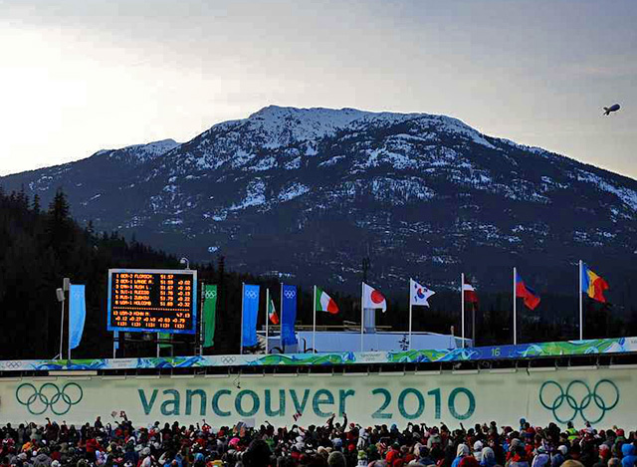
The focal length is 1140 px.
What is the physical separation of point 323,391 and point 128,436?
25.6 feet

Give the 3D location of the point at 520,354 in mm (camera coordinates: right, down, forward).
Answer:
(5072, 3056, 28797)

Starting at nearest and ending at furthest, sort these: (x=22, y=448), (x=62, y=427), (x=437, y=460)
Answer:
(x=437, y=460) → (x=22, y=448) → (x=62, y=427)

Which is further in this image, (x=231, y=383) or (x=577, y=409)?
(x=231, y=383)

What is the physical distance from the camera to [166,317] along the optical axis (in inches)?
1396

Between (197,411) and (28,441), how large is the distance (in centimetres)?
886

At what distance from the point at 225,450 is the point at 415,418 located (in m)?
11.5

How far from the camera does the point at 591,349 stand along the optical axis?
27.1 m

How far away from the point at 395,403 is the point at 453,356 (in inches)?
103

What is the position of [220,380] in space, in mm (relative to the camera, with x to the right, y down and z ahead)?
(-3036, 4562, 35438)

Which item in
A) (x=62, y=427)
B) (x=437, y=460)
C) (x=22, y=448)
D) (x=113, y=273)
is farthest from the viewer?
(x=113, y=273)

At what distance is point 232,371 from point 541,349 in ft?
35.9

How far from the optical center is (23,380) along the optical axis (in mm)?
38375

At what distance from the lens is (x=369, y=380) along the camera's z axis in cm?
3316

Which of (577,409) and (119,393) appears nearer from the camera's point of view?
(577,409)

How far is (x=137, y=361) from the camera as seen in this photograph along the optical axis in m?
36.5

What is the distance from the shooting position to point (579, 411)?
2800cm

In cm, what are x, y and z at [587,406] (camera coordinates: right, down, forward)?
(655, 421, 2783)

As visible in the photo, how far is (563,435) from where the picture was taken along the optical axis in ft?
65.9

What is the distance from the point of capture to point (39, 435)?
2780cm

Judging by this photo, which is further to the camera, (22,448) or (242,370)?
(242,370)

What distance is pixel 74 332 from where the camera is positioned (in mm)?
40469

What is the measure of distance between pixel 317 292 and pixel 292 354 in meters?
8.83
